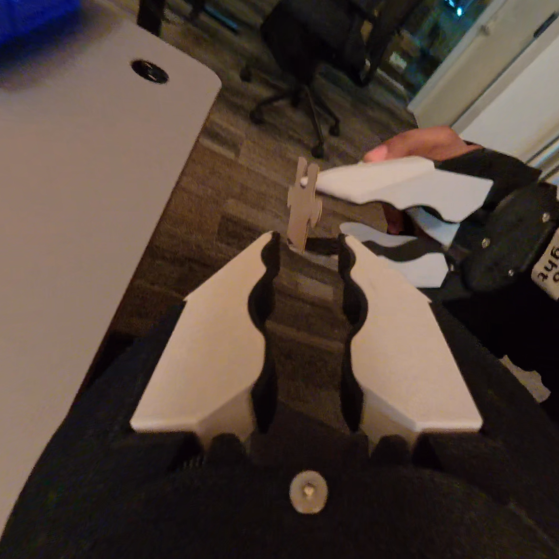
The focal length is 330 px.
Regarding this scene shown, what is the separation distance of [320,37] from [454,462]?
1.87 metres

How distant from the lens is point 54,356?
0.574ft

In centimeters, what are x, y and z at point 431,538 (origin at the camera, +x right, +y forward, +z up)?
(2.2, 4.4, -3.6)

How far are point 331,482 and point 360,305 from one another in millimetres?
53

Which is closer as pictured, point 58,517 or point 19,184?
point 58,517

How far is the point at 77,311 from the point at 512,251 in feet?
0.84

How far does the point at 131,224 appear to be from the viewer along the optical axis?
0.23m

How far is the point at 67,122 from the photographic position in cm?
25.5

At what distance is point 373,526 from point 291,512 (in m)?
0.01

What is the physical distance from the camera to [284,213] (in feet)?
4.65

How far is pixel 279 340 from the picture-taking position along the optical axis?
1114 millimetres

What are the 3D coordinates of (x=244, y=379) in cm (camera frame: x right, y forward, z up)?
(-0.7, 7.4, -2.2)

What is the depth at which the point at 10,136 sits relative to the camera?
22.9 cm

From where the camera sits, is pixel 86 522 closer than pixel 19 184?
Yes

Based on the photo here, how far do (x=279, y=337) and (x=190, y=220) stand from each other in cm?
50.6

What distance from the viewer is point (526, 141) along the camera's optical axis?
2.29m

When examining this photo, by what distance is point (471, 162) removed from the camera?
0.15 metres

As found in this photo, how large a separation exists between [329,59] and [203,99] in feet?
5.19

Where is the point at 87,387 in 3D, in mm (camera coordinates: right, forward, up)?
(-98, 184, -55)

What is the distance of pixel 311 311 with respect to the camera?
1.24 meters
